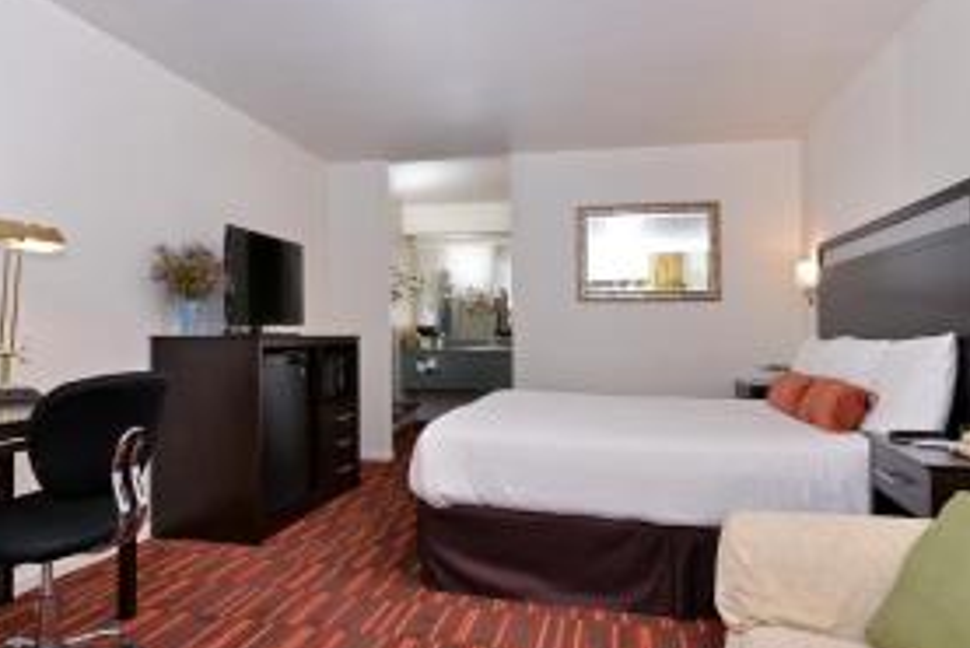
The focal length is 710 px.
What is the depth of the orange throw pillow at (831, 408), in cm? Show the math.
Edge pixels: (803, 396), (866, 418)
True size ≈ 28.3 cm
Size in the image = √((866 - 803)² + (418 - 396)²) = 67 px
Distance = focal length × true size / size in the image = 710 × 28.3 / 67 = 299.9 cm
